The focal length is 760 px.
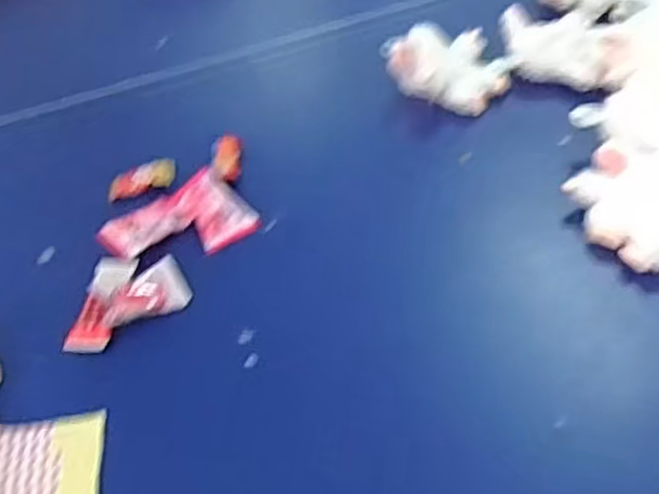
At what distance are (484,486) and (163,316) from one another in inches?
10.78

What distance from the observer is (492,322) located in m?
0.621

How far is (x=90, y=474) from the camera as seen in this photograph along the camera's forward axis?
0.536 m

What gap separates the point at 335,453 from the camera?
540 mm

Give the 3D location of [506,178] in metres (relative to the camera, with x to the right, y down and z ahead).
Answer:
(0.161, -0.067, 0.725)

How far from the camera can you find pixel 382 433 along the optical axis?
55.5cm

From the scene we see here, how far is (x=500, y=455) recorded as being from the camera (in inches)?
21.15

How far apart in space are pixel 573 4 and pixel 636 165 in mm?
314

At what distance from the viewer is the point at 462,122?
787 mm

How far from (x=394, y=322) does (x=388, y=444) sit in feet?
0.354

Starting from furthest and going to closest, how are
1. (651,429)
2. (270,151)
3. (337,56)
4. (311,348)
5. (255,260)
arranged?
1. (337,56)
2. (270,151)
3. (255,260)
4. (311,348)
5. (651,429)

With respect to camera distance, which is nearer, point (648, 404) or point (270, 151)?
point (648, 404)

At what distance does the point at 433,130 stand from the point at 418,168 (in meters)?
0.057

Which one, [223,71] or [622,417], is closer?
[622,417]

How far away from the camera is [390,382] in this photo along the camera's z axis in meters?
0.586

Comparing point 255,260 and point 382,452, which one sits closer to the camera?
point 382,452

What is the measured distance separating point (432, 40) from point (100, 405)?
508mm

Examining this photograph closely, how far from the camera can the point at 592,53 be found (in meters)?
0.802

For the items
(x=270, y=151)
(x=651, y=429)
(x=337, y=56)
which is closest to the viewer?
(x=651, y=429)

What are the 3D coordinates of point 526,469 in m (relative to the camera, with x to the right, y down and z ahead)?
(0.123, 0.138, 0.529)

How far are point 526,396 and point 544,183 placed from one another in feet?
0.734

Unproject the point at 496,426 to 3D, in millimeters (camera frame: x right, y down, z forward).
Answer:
(110, 118, 554)

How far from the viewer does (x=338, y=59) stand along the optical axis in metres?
0.887
